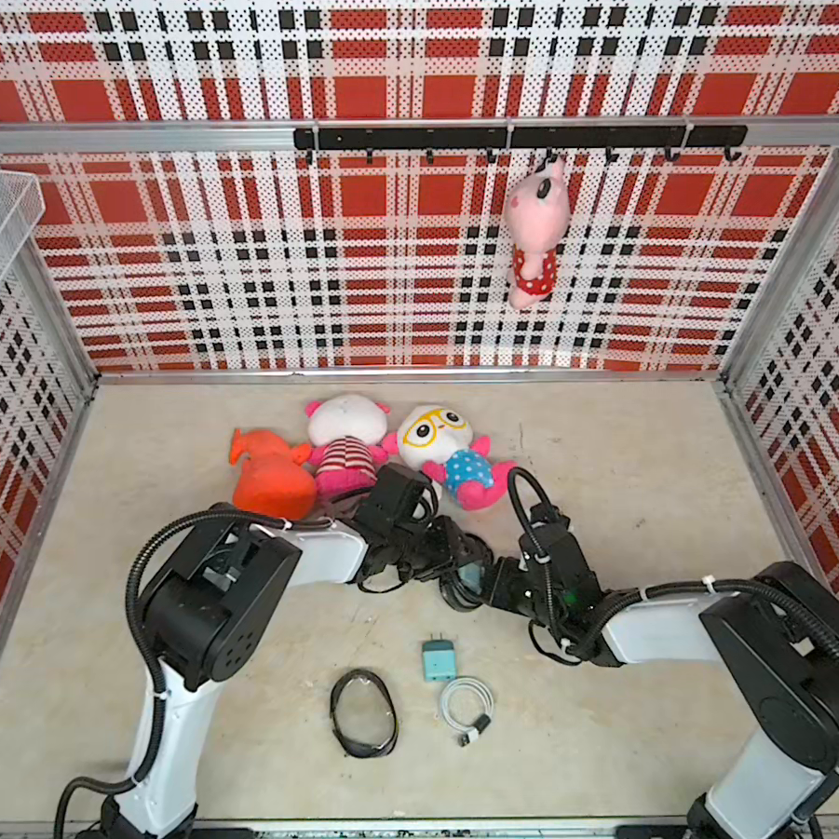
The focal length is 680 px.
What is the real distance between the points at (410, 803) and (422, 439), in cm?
49.4
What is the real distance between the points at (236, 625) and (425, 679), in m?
0.411
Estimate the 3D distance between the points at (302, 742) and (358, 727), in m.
0.071
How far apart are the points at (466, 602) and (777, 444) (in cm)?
64.1
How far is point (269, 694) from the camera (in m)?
0.876
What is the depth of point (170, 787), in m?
0.622
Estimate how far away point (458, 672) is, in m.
0.879
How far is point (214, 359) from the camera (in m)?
1.274
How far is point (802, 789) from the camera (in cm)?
53.7
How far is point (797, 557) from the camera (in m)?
1.032
